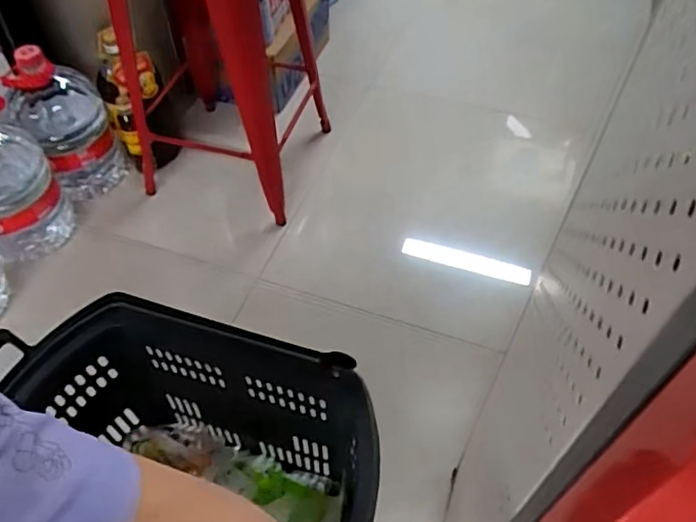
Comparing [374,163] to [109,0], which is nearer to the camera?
[109,0]

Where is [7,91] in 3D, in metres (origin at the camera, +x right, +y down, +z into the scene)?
(-0.753, -0.374, 1.251)

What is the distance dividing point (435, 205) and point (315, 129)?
1.644ft

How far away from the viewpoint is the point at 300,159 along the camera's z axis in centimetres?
178.4

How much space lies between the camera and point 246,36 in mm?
1193

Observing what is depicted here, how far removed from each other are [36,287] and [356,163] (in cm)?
96.9

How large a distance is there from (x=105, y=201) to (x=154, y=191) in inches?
4.95

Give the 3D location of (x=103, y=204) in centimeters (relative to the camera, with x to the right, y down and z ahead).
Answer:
(-62.4, -14.4, 145.5)

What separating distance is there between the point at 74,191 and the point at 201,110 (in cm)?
40.0

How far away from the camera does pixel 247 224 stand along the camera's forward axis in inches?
56.73

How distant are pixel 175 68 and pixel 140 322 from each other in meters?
0.840

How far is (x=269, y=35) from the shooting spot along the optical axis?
1.474m

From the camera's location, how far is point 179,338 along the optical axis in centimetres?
81.0

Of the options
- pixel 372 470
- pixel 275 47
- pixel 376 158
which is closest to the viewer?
pixel 372 470

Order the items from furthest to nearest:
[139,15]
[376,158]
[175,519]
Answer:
[376,158] → [139,15] → [175,519]

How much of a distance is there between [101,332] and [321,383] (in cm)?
33.1

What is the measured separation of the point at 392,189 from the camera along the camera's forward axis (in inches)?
74.55

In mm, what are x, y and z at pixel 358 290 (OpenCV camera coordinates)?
(39, 111, 2231)

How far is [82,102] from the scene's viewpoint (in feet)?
4.423

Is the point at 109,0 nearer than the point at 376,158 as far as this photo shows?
Yes

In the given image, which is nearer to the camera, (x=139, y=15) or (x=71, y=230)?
(x=139, y=15)

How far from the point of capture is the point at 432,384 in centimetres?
115.8

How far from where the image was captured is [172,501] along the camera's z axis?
0.259 meters
